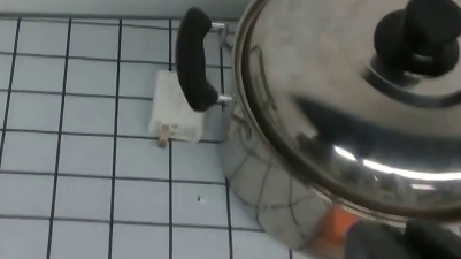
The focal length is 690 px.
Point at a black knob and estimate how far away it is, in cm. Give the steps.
Position in the image: (416, 36)
Endpoints: (378, 24), (456, 40)
Size in the image = √((456 − 378)² + (40 − 24)²) = 80 px
Physical size ≈ 5.1 cm
Distance = focal length × physical size ÷ size in the image = 690 × 5.1 ÷ 80 = 44.0 cm
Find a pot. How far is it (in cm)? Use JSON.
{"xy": [363, 104], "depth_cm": 44.5}
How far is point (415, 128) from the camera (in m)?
0.438
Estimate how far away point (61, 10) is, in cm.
69.2
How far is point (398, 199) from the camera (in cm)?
44.0
